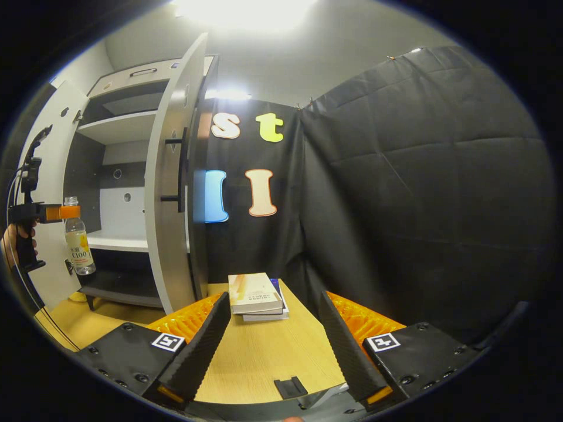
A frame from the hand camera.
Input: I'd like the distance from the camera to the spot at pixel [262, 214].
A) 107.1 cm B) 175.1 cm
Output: A
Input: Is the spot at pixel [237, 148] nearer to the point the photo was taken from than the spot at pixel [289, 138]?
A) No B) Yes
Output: B
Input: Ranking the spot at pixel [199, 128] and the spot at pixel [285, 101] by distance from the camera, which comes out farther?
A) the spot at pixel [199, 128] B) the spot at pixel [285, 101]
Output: B
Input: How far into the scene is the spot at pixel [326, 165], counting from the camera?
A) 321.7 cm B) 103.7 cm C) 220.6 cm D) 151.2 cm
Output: B
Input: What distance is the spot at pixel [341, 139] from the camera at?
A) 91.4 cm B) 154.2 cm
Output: A
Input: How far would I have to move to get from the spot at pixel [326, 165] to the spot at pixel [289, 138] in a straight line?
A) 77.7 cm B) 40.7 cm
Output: B
